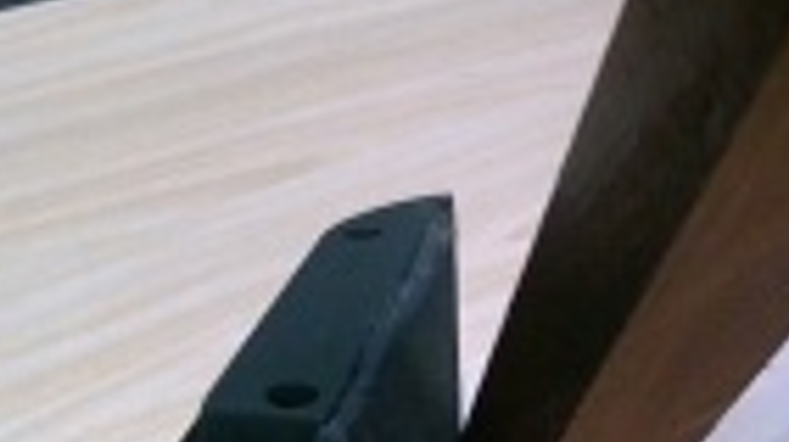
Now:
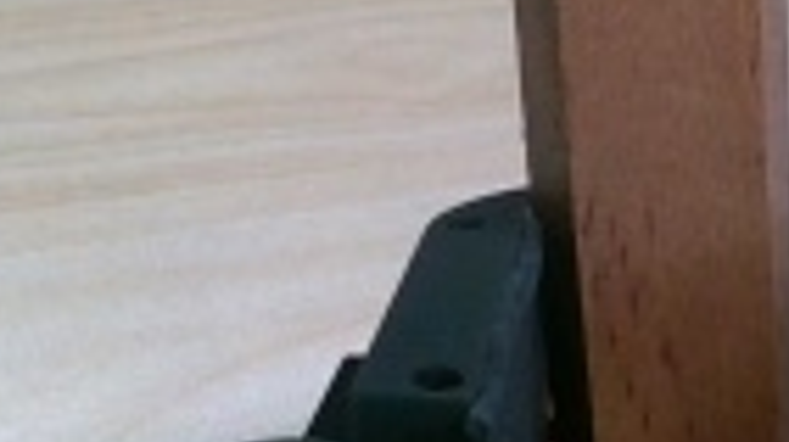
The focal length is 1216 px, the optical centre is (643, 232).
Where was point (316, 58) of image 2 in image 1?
[210, 363]
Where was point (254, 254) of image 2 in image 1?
out of view
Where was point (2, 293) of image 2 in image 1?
out of view
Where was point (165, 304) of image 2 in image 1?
out of view
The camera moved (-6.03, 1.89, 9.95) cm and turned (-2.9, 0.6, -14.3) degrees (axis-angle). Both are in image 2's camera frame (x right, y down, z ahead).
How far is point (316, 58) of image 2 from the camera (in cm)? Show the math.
Same point in image 1: (210, 363)
Lens distortion: small
Corrected for the turn = (210, 363) rotated by (2.9, -0.6, 14.3) degrees = (185, 189)
Parallax in x = 185 - 316 = -131 px
Pixels from centre = 185 - 643 = -458 px
Depth = (focal length * move right - pixels from centre * move ahead) / parallax = (1216 * (-6.03) - (-458) * 9.95) / (-131) = (-7332.48 - (-4557.1)) / (-131) = -2775.38 / (-131) = 21.2 cm
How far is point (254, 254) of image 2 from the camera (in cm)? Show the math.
Same point in image 1: out of view, so can't triangulate
Depth by eye: about 17.8 cm
